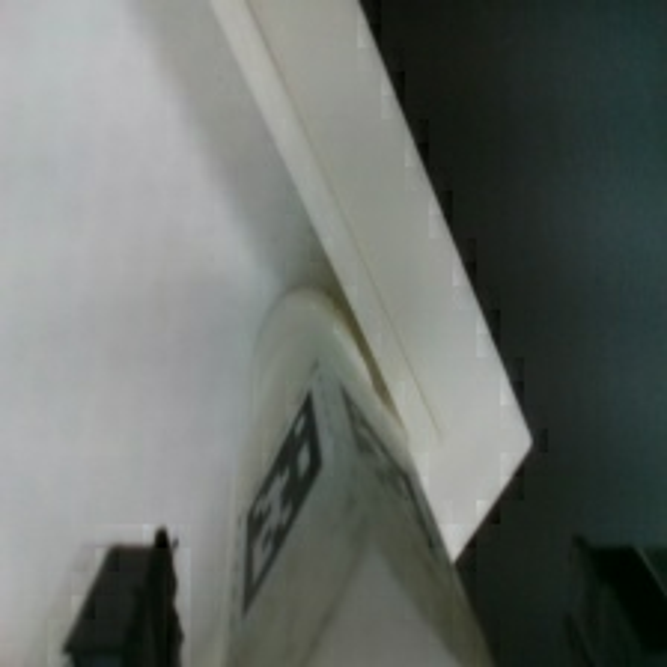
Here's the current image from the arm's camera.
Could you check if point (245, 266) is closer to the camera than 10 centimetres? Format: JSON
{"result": false}
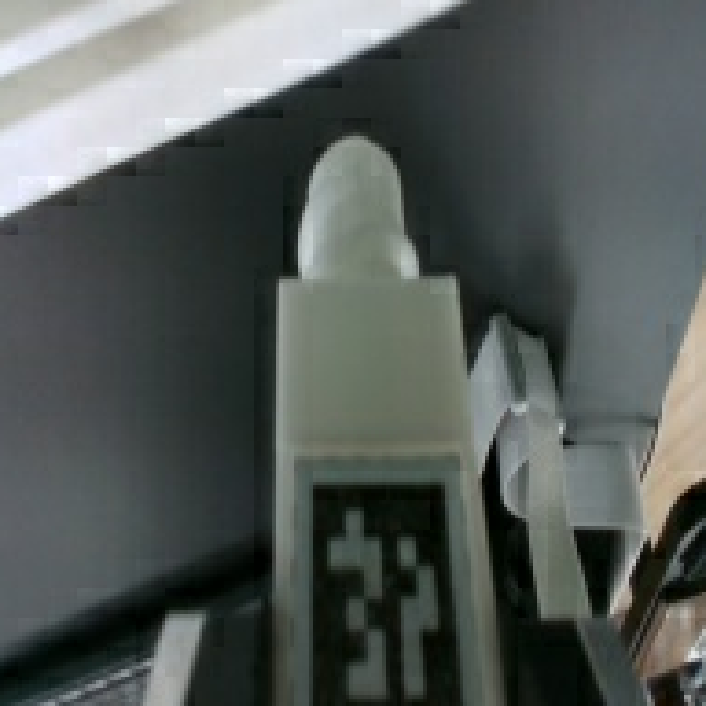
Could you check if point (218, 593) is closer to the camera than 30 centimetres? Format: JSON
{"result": false}
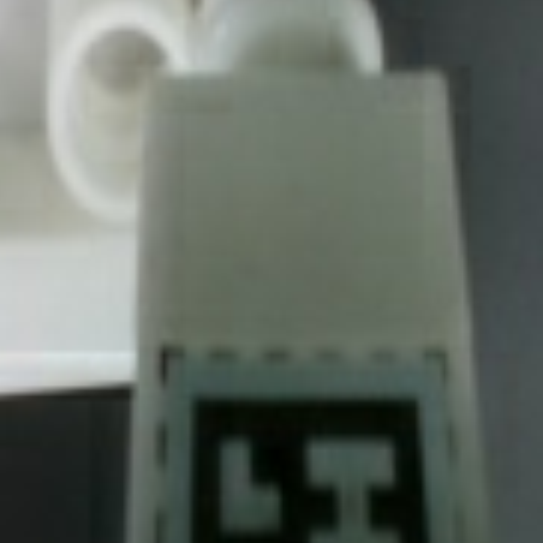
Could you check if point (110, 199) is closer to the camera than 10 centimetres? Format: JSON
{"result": false}
